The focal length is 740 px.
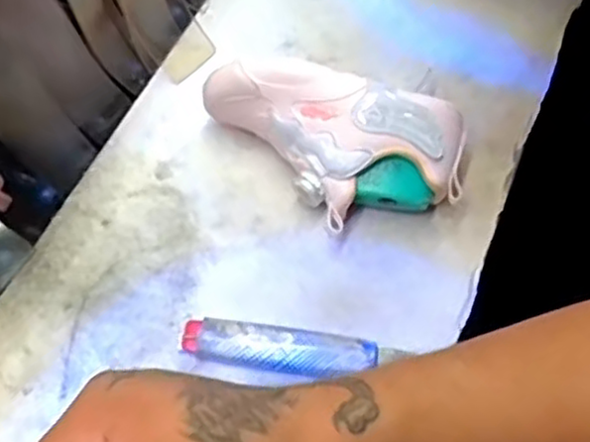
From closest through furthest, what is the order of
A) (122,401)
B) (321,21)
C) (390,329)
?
(122,401) → (390,329) → (321,21)

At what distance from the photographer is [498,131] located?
0.549 m

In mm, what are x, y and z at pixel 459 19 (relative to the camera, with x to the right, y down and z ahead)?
(135, -165, 598)

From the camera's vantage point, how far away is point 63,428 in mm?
263

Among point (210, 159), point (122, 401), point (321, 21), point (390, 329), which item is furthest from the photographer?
point (321, 21)

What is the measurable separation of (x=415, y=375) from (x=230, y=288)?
0.226 meters

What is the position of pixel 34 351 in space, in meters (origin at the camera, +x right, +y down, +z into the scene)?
(-0.170, 0.085, 0.484)

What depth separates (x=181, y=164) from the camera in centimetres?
54.9

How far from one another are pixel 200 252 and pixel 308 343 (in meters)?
0.104

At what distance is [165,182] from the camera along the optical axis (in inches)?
21.34

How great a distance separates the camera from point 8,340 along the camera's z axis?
488 millimetres

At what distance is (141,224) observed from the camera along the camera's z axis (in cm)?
52.5

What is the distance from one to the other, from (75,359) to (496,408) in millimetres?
292

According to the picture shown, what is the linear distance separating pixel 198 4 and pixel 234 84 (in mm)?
166

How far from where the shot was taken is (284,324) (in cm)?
48.4

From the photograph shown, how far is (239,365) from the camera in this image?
468 millimetres

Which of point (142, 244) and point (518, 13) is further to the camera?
point (518, 13)

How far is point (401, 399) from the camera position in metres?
0.285

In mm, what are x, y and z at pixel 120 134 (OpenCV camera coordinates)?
(-134, -66, 566)

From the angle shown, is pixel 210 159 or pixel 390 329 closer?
pixel 390 329

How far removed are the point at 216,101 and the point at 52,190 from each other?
0.171m

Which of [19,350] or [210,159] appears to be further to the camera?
[210,159]

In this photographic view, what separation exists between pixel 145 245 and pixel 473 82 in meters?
0.277
